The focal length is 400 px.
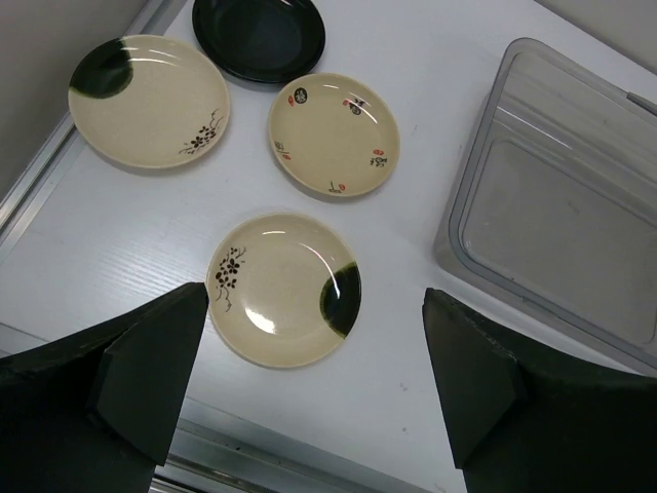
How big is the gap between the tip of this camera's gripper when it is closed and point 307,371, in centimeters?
26.5

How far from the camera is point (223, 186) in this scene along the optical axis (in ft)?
1.363

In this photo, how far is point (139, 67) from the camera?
41.8 cm

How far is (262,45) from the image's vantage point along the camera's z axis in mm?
460

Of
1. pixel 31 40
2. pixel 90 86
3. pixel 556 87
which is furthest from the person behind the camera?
pixel 556 87

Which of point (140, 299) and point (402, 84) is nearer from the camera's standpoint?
point (140, 299)

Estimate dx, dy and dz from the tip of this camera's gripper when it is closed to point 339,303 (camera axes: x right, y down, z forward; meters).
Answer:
(0.017, 0.037, 0.260)

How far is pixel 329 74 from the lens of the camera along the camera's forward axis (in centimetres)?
46.3

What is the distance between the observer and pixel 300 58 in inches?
18.36

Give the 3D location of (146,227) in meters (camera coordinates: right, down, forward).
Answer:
(-0.176, -0.022, 0.387)

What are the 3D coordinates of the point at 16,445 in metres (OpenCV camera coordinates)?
(-0.049, 0.031, 0.063)

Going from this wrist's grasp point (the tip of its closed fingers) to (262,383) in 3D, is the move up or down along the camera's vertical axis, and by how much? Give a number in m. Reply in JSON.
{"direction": "down", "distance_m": 0.109}

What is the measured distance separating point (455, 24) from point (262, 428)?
567mm

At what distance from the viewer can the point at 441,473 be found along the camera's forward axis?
401mm

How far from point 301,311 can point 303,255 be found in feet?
0.191

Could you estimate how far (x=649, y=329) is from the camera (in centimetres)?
51.1

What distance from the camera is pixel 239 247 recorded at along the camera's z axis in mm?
400

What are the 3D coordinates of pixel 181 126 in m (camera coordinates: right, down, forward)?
(-0.152, -0.127, 0.414)

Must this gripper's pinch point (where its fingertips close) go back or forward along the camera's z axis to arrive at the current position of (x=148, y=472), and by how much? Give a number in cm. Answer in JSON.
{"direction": "back", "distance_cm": 4.4}

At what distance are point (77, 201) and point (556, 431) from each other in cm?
42.3

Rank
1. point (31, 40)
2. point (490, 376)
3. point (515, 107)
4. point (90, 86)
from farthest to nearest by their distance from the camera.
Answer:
point (515, 107) > point (90, 86) > point (31, 40) > point (490, 376)

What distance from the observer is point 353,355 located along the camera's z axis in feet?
1.337

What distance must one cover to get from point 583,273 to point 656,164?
8.28 inches

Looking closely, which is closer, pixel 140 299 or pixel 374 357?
pixel 140 299

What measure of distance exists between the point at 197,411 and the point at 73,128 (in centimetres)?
29.7

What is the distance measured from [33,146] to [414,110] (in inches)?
16.19

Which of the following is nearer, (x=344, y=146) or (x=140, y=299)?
(x=140, y=299)
